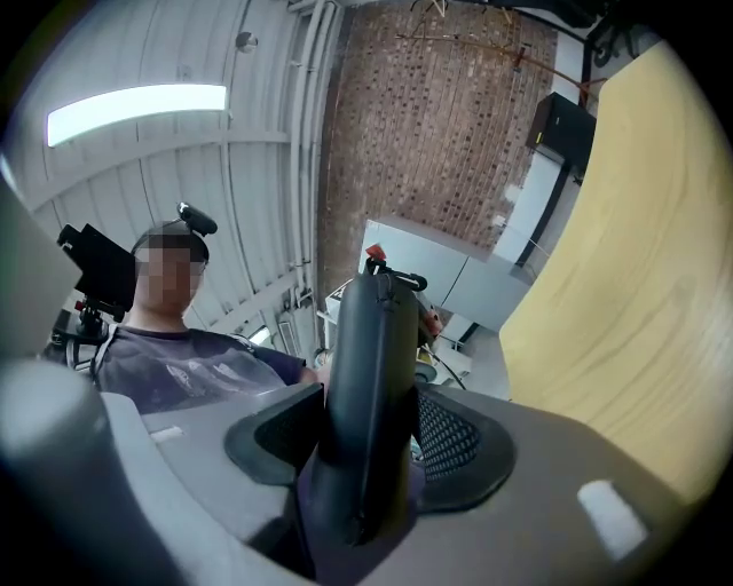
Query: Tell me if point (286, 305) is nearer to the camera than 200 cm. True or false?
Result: False
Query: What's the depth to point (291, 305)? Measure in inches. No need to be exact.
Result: 110 in
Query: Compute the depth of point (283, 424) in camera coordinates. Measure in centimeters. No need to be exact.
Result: 6 cm
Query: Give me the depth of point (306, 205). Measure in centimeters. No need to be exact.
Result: 188 cm
